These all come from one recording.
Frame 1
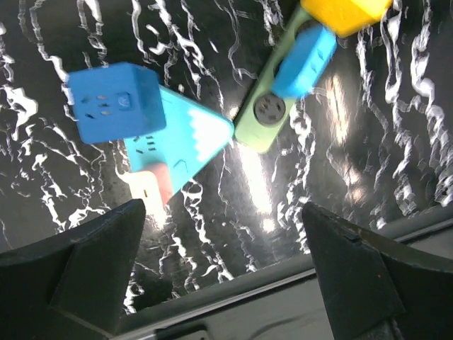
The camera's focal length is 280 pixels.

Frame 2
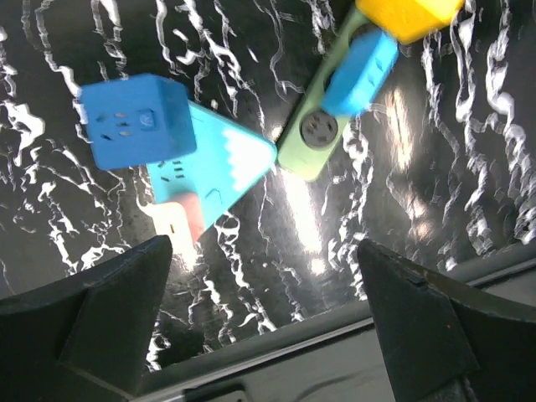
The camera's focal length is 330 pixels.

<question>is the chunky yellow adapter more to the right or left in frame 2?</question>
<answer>right</answer>
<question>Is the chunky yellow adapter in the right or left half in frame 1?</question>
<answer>right</answer>
